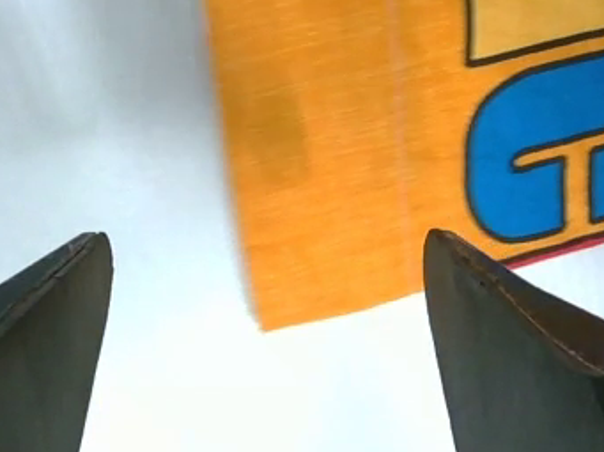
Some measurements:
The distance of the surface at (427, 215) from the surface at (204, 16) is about 8.8 cm.
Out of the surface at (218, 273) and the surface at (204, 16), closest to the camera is the surface at (204, 16).
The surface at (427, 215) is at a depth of 20.4 cm.
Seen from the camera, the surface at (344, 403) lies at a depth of 23.9 cm.
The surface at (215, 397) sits 22.4 cm from the camera.
